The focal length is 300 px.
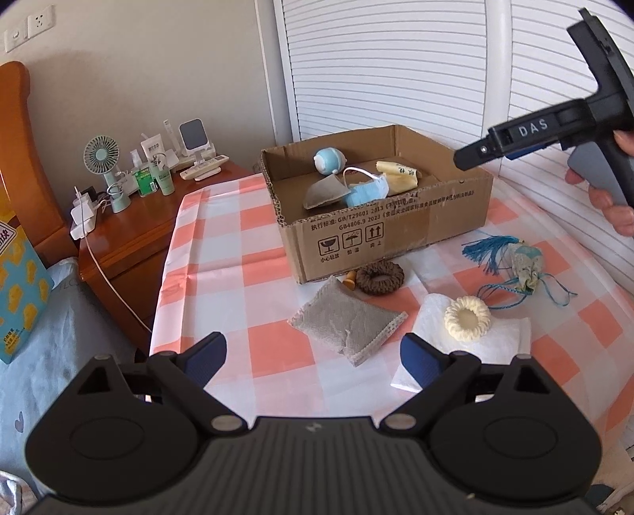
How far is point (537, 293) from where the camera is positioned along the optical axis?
251 millimetres

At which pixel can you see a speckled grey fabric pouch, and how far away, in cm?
(345, 325), 24.5 cm

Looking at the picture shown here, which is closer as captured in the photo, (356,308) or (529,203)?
(356,308)

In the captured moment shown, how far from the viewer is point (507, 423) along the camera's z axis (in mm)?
49

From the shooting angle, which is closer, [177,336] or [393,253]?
[177,336]

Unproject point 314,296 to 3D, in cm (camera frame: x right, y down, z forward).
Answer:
(0.0, 2.9, 28.1)

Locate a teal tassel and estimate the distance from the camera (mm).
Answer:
[489,250], 312 mm

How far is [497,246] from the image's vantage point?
1.031ft

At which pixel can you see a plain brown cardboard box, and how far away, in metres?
(396,221), 0.288 metres

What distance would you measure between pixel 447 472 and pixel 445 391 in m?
0.029

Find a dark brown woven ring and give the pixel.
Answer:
(379, 275)

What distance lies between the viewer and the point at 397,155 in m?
0.504

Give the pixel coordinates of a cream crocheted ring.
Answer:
[467,317]

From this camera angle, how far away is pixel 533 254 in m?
0.264

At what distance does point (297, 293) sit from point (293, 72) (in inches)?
35.72

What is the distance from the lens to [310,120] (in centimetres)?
94.9

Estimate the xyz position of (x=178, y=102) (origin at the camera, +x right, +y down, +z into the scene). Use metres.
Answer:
(-0.439, -0.530, 0.776)

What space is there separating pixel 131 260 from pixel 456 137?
2.473 ft

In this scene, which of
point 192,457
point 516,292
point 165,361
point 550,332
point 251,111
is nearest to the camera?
point 192,457

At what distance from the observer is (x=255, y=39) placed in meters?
0.794

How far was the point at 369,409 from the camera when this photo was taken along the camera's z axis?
20.3cm

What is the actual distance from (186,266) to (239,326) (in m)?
0.127
